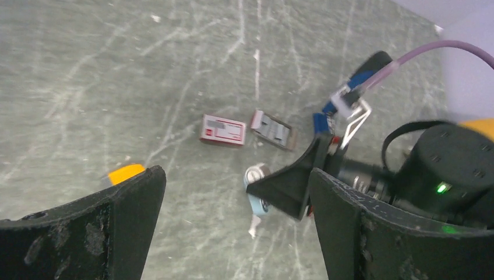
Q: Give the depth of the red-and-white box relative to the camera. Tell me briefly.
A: The red-and-white box has a depth from the camera of 38.9 cm.
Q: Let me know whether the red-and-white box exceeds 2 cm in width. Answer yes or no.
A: Yes.
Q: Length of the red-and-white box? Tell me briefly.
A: Lengthwise, the red-and-white box comes in at around 6.8 cm.
